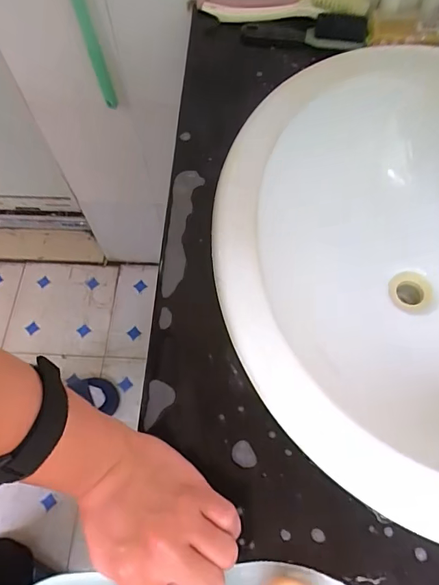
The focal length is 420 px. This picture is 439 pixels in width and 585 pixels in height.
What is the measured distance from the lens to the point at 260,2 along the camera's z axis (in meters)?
0.552

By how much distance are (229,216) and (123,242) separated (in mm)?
841

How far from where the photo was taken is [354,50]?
512 mm

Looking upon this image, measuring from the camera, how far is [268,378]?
1.224 ft

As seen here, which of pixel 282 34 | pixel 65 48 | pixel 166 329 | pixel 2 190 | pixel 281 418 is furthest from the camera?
pixel 2 190

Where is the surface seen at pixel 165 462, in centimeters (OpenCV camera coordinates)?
(-4.1, 12.9, 32.2)

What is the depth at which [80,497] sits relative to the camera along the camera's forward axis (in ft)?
0.990

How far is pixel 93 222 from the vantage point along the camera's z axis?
1.178 meters

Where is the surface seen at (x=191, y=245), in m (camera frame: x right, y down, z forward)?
(-0.029, -0.049, 0.438)

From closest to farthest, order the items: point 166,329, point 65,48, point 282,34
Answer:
point 166,329 < point 282,34 < point 65,48

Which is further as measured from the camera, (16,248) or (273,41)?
(16,248)

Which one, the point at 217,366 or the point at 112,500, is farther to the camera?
the point at 217,366

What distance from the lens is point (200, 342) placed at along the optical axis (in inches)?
15.40

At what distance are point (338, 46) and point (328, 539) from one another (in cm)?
53.4

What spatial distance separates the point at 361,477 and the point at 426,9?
1.939 ft

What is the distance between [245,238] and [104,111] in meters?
0.531

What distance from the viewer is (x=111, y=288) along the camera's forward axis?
4.235 feet

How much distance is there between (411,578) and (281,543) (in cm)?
9.5

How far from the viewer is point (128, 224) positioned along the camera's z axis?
1.154 meters

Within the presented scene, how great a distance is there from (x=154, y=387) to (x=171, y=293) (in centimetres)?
9.2

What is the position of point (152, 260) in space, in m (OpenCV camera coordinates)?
(-0.203, -0.098, 1.288)

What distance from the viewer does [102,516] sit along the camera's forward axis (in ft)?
0.975
